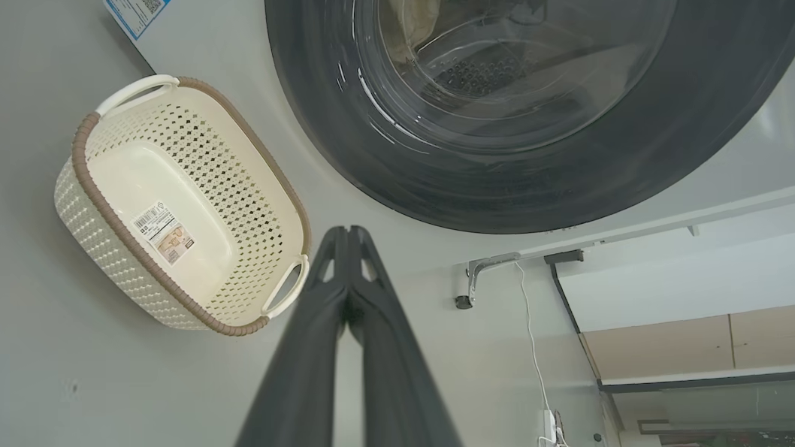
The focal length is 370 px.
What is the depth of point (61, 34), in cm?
48.5
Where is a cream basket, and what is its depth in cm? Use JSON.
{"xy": [114, 252], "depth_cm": 35.7}
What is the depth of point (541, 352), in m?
2.16
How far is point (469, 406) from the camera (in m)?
1.13
